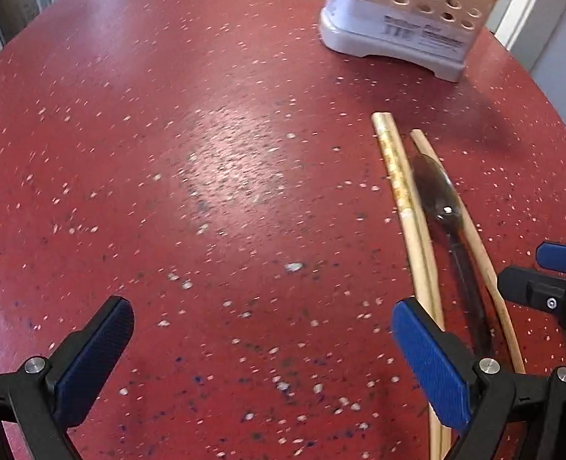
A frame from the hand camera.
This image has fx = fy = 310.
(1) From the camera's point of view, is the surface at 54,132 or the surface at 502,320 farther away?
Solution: The surface at 54,132
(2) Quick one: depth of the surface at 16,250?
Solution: 12.4 cm
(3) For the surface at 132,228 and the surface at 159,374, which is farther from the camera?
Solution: The surface at 132,228
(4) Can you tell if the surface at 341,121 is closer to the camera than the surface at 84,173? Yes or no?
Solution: No
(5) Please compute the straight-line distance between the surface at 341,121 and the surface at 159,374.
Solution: 18.1 cm
